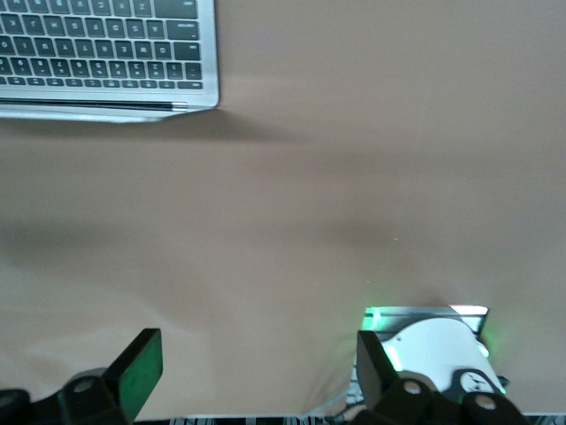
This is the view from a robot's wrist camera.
How far is the laptop from where the fingertips are?
A: 321 mm B: 662 mm
A
